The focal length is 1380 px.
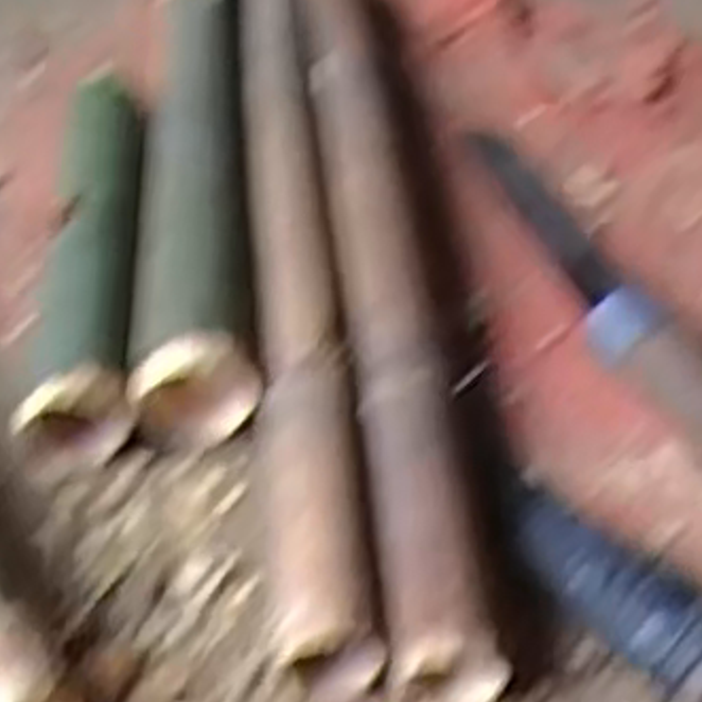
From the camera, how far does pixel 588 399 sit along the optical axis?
2.159ft

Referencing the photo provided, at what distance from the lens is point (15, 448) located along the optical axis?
0.632 metres

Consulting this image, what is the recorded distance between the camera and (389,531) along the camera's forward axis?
56.6 cm

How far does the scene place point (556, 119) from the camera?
82.4 cm

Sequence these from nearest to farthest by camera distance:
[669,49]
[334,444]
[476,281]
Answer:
1. [334,444]
2. [476,281]
3. [669,49]

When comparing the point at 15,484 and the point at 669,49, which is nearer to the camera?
the point at 15,484

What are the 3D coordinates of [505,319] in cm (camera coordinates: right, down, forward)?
(7.8, -1.6, 70.3)

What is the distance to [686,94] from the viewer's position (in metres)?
0.828

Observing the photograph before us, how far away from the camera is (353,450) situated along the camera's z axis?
1.953 ft

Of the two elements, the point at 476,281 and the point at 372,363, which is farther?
the point at 476,281

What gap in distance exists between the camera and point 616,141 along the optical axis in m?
0.809

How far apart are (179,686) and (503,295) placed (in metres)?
0.274

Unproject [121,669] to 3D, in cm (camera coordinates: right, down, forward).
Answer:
(-9.2, 12.7, 55.8)

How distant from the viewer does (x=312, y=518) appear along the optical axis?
0.556 meters

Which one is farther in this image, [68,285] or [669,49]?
[669,49]

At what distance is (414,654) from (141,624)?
122 millimetres

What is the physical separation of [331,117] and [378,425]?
0.231m

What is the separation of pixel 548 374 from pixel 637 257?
0.389 ft

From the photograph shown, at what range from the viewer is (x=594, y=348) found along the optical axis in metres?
0.669

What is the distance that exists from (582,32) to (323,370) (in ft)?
1.221

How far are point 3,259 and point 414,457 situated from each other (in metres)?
0.274

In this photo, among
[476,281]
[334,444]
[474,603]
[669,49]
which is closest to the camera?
[474,603]

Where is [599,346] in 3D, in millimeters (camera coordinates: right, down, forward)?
(118, -2, 667)
